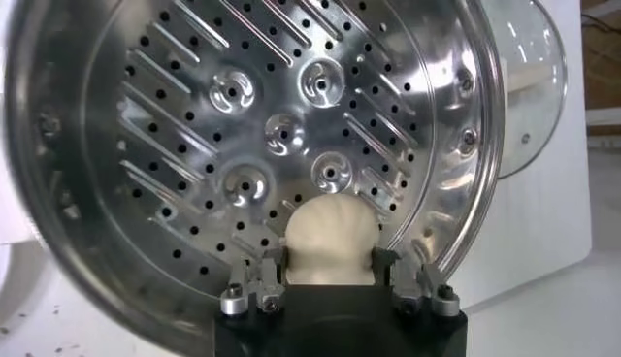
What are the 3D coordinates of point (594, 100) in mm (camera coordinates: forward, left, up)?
(1431, -1257, 367)

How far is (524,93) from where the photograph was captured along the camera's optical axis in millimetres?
497

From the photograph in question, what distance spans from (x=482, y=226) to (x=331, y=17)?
408 mm

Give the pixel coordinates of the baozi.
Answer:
(330, 242)

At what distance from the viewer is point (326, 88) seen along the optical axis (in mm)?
265

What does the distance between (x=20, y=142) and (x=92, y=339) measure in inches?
12.31

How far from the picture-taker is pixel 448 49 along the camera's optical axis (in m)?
0.250

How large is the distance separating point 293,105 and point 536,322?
47.9 cm

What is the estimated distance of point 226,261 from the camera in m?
0.260

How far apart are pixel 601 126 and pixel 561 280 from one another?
3.492 ft

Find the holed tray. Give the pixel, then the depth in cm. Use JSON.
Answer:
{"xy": [253, 126], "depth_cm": 25.3}

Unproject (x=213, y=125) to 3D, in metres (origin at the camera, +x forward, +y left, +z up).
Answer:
(0.245, 0.076, 0.043)

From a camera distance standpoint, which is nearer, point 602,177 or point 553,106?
point 553,106

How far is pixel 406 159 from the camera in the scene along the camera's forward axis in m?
0.293

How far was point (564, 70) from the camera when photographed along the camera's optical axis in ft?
1.693

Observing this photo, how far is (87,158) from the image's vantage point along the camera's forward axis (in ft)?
0.698

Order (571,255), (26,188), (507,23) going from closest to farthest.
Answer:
1. (26,188)
2. (507,23)
3. (571,255)

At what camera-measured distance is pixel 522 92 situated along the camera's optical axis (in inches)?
19.44
